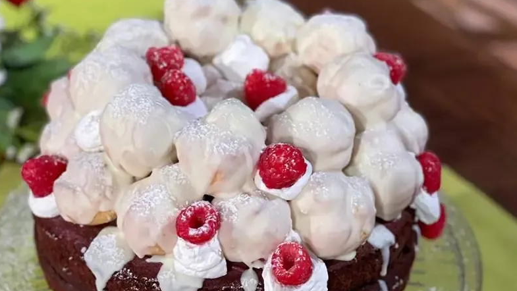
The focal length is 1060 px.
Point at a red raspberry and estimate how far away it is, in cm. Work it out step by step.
Pixel: (280, 166)
Edge pixels: (260, 176), (301, 155)
Span in pixels = √((301 − 260)² + (176 − 155)²) = 46 px
Physical span ≈ 2.5 cm
Distance = focal length × physical span ÷ span in pixels = 1060 × 2.5 ÷ 46 = 57.6 cm
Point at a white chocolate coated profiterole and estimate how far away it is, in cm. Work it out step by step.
Pixel: (221, 149)
Edge pixels: (199, 191), (245, 105)
Span in pixels = √((245 − 199)² + (191 − 105)²) = 98 px
Physical span ≈ 5.2 cm
Distance = focal length × physical span ÷ span in pixels = 1060 × 5.2 ÷ 98 = 56.2 cm
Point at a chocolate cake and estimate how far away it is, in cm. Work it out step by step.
Pixel: (232, 183)
Edge pixels: (31, 206), (436, 160)
Span in pixels = √((436 − 31)² + (206 − 160)²) = 408 px
Physical span ≈ 22.9 cm
Distance = focal length × physical span ÷ span in pixels = 1060 × 22.9 ÷ 408 = 59.5 cm
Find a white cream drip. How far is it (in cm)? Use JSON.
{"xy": [106, 266], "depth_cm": 58.5}
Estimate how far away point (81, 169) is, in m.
0.60
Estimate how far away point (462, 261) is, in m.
0.68
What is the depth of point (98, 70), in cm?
61.9
